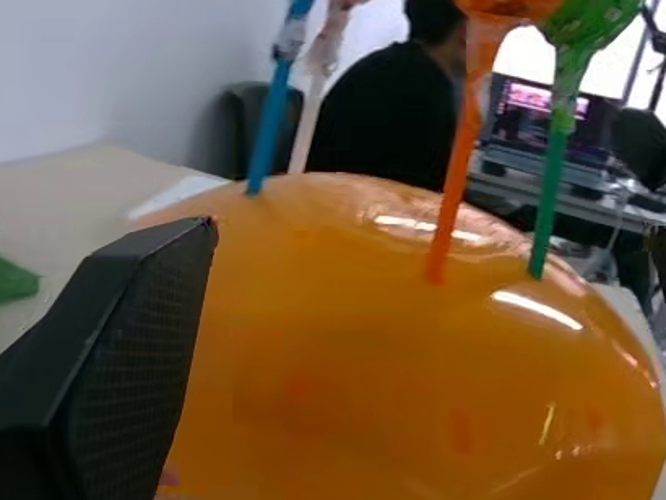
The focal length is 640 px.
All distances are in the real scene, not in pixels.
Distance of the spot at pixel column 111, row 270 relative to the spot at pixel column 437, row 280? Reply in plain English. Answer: Taking depth into account, the spot at pixel column 437, row 280 and the spot at pixel column 111, row 270 are 9.3 centimeters apart.
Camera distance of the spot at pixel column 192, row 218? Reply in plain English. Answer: From the look of it, the spot at pixel column 192, row 218 is 10.3 centimeters from the camera.
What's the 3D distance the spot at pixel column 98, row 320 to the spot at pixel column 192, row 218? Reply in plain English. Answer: The distance of the spot at pixel column 98, row 320 from the spot at pixel column 192, row 218 is about 3.8 centimeters.
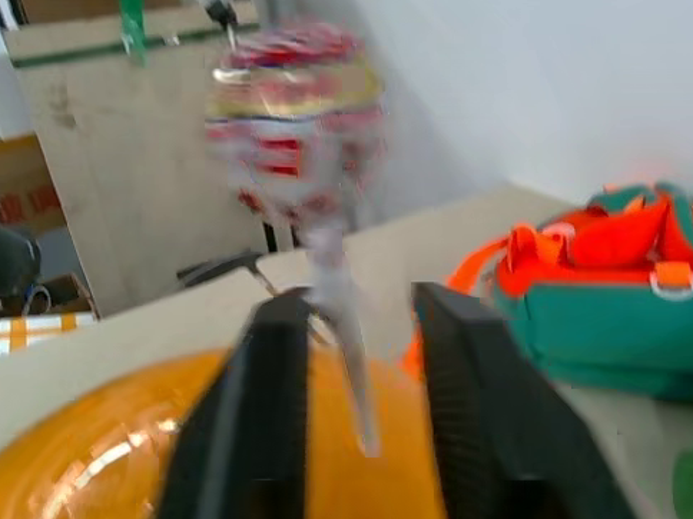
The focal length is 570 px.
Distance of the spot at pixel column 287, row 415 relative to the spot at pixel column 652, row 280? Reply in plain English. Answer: Taking depth into account, the spot at pixel column 652, row 280 and the spot at pixel column 287, row 415 are 40.7 centimeters apart.
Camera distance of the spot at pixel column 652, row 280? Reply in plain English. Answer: From the look of it, the spot at pixel column 652, row 280 is 40.5 centimeters from the camera.
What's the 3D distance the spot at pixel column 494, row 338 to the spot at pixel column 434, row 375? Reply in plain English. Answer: The distance of the spot at pixel column 494, row 338 from the spot at pixel column 434, row 375 is about 1.3 centimeters.
